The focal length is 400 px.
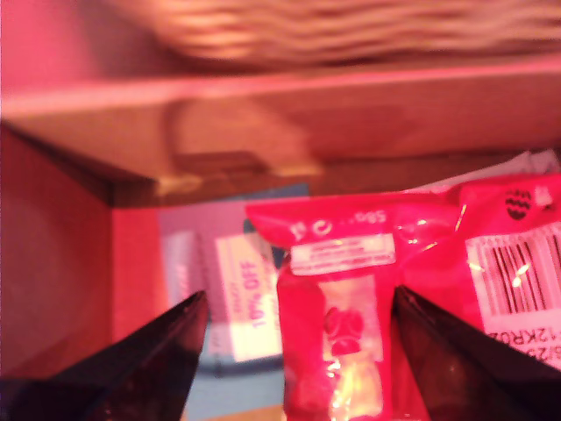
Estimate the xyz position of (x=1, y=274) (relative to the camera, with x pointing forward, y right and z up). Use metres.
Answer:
(0.101, -0.073, -0.015)

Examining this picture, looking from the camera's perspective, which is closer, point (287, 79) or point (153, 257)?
point (287, 79)

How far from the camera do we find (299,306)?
0.129 metres

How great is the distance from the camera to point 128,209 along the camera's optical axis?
0.161 m

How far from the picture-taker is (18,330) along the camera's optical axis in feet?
0.350

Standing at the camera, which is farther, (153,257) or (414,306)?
(153,257)

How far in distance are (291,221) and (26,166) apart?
3.12 inches

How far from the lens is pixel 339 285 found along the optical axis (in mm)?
129

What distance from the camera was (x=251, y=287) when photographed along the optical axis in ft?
0.497

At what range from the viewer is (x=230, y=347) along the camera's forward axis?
149 mm

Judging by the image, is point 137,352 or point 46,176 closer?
point 137,352

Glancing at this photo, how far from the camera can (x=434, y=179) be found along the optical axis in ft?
0.505

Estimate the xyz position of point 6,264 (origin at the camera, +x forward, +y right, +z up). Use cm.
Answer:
(10.3, -7.3, -1.3)

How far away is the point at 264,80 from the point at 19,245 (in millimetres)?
79

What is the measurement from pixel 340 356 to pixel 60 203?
10.1 cm

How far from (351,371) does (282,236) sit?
0.048m

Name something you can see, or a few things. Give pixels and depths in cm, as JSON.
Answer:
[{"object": "glossy red-and-white candy pouch", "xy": [351, 307], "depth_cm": 12.7}]

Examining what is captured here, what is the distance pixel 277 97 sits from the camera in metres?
0.101
